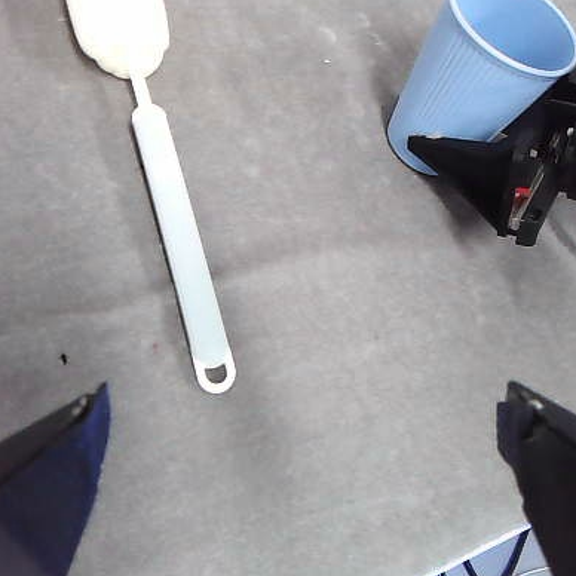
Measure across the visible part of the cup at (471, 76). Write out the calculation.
Actual size ~ 7.1 cm
Edge pixels: (419, 53), (532, 104)
Size in the image = sqrt((532 - 419)**2 + (104 - 53)**2) = 124 px
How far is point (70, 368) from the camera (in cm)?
31.8
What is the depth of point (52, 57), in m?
0.402
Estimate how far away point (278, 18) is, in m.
0.484
